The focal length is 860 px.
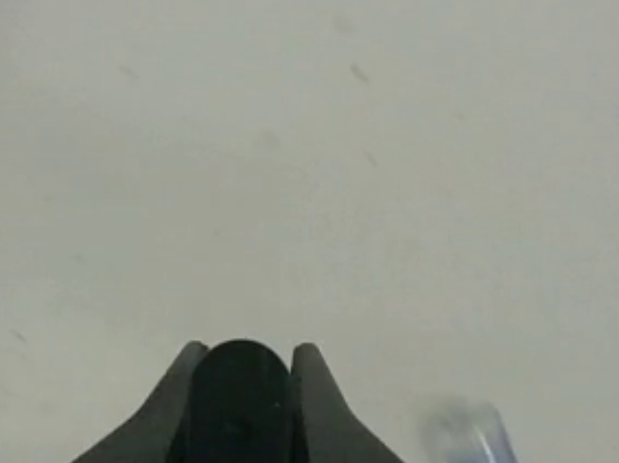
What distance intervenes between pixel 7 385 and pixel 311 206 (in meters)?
0.165

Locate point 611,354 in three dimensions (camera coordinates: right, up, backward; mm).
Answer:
(172, -71, -486)

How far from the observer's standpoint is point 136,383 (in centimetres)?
35.1

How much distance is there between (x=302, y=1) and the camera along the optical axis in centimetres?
44.8

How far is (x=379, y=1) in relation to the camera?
474mm

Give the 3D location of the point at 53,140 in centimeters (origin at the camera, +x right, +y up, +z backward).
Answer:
(-10.9, 3.8, -36.2)

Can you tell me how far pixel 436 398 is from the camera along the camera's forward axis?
0.421m

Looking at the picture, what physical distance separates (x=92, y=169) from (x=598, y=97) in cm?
33.0

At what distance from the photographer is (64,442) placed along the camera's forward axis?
0.330m

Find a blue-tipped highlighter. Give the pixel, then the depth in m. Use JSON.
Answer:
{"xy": [241, 459], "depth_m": 0.101}

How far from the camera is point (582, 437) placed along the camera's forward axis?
460 mm

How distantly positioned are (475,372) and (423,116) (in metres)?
0.140

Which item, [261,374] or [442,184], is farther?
[442,184]

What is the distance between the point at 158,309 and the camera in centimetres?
36.4

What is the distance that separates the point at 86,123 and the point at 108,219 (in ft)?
0.144

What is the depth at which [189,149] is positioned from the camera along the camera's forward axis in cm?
39.3

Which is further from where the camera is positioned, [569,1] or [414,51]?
[569,1]

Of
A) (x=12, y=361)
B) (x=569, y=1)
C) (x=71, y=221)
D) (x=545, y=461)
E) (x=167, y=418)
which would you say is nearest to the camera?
(x=167, y=418)
